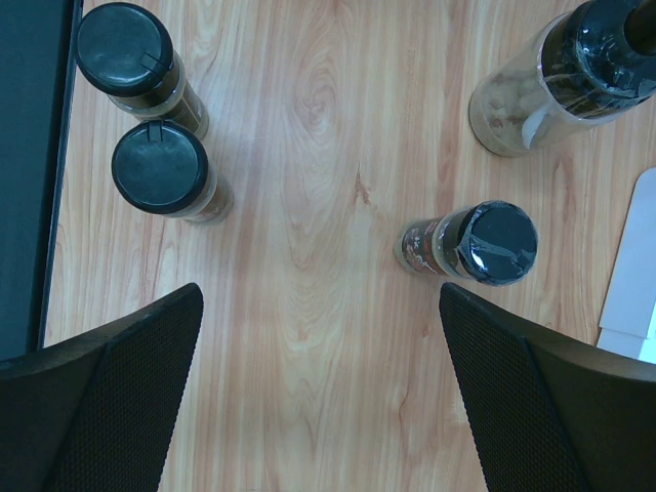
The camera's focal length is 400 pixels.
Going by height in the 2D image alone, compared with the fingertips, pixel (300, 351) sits lower.
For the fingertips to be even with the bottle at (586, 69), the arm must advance 106 mm.
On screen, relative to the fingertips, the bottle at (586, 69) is higher.
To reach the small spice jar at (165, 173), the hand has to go left.
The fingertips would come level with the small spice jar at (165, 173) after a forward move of 51 mm.
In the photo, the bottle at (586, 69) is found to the right of the gripper.
